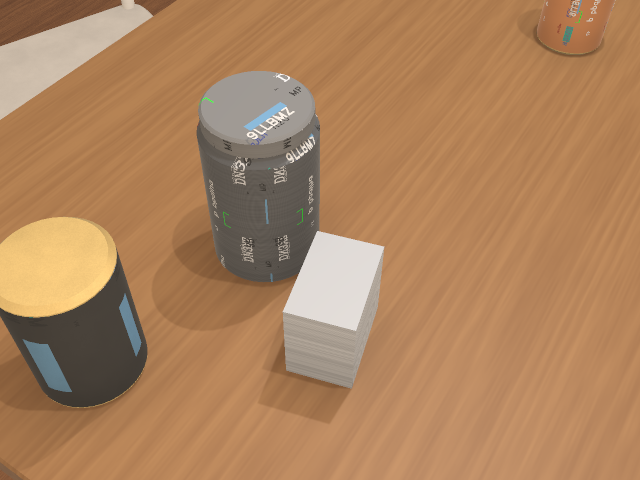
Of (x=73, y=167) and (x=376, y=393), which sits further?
(x=73, y=167)

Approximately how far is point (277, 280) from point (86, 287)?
0.167 meters

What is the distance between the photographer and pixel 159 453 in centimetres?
44.6

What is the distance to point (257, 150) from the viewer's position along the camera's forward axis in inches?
17.17

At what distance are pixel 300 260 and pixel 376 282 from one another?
75 millimetres

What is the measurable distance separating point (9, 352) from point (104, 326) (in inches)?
4.78

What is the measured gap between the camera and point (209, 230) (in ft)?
1.872

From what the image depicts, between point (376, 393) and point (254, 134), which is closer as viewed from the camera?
point (254, 134)

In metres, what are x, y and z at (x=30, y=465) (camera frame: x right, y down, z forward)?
(-0.179, 0.139, 0.440)

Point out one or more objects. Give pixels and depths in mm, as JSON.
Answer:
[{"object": "jar", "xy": [261, 172], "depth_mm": 446}, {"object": "can", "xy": [71, 310], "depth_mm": 390}]

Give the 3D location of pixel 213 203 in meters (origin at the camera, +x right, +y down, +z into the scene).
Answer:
(-0.073, -0.025, 0.488)

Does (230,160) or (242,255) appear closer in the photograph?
(230,160)

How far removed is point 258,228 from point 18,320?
0.163 meters

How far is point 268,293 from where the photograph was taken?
52.9cm

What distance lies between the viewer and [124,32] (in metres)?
1.568

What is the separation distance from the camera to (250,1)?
800 mm

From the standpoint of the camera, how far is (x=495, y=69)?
0.717 m

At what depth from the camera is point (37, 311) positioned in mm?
385
